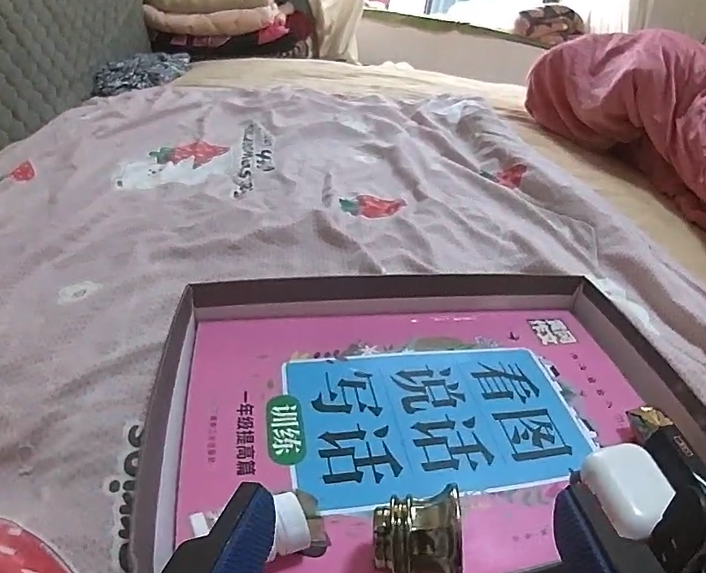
Operator: distance camera the spot at pixel (239,285)
Report lengths in centimeters.
Robot: 33.8
Operator: How do the spot at pixel (16,145) and the spot at pixel (421,83) compare, which is closer to the camera?
Robot: spot at pixel (16,145)
Operator: Judging by depth only, is the spot at pixel (95,300) nearer to the viewer than the spot at pixel (512,252)?
Robot: Yes.
Operator: Estimate how far the spot at pixel (363,299) lies from the spot at pixel (16,145) in the physical scene. Report lengths in centimeters.
Robot: 68.1
Operator: Along the viewing direction, how far away is the spot at pixel (127,179) in centimeters?
Robot: 56.3
Operator: Less than 60 cm from the camera: is that where the spot at pixel (363,299) is?
Robot: Yes.
